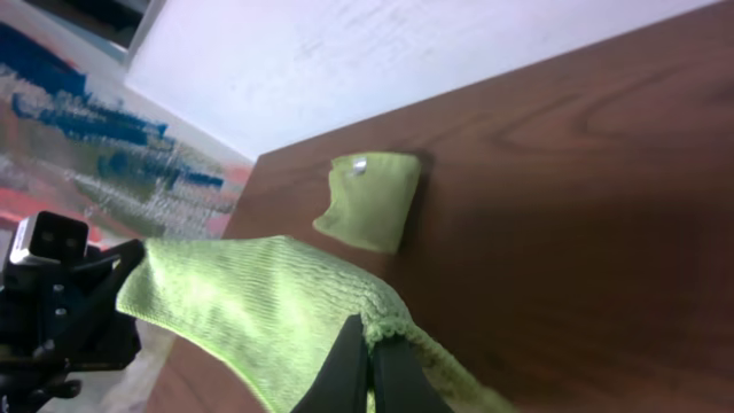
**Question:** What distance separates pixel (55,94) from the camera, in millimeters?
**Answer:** Around 920 millimeters

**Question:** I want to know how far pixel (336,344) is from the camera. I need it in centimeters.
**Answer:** Around 7.6 centimeters

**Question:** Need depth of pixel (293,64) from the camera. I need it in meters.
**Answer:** Around 0.683 meters

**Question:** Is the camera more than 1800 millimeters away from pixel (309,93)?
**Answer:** Nope

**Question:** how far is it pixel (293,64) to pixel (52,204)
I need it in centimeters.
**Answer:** Around 73.3 centimeters

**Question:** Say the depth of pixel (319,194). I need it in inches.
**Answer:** Around 26.7 inches

